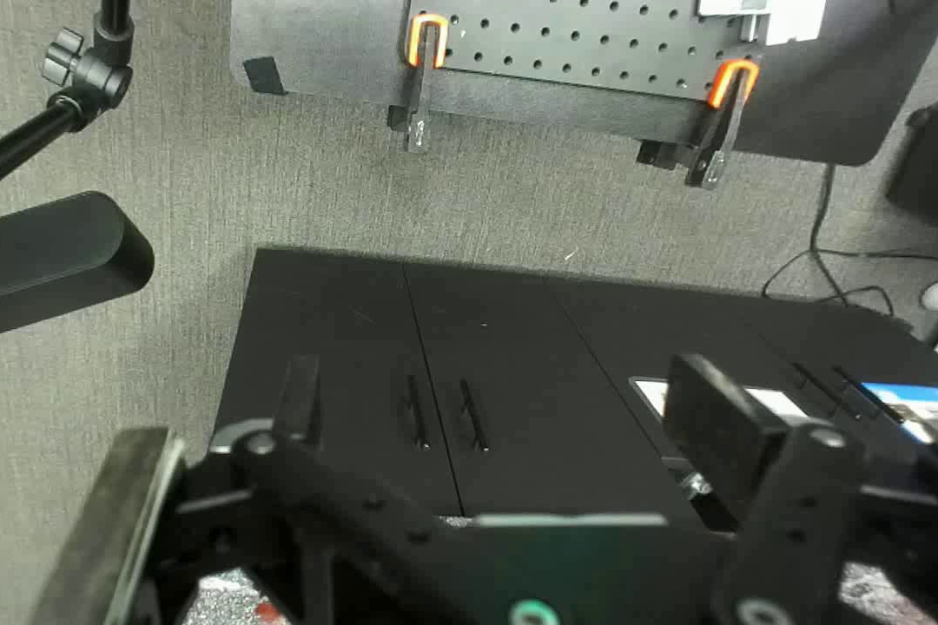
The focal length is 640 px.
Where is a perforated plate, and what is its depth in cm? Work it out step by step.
Pixel: (639, 46)
Opposite edges: (448, 49), (757, 49)
Size in the image = 757 - 448 = 309 px
Real size ≈ 27.0 cm
Distance from the camera = focal length × real size / size in the image = 640 × 27.0 / 309 = 55.9 cm
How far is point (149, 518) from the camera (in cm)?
9.6
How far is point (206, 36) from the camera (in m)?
1.24
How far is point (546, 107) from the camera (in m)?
0.58
